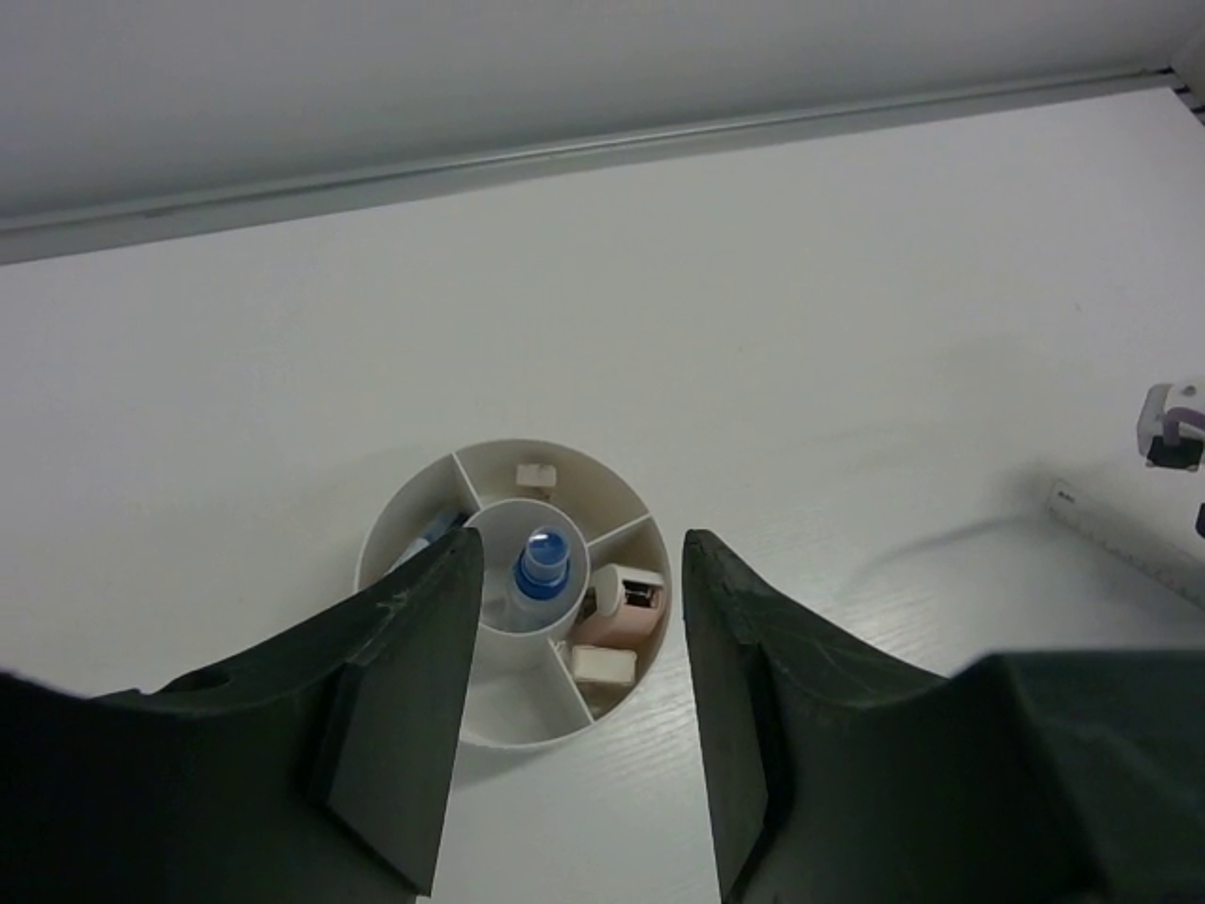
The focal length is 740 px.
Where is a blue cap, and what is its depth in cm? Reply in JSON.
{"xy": [541, 565], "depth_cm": 29.2}
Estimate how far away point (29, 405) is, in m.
0.442
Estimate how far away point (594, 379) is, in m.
0.501
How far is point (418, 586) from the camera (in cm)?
10.9
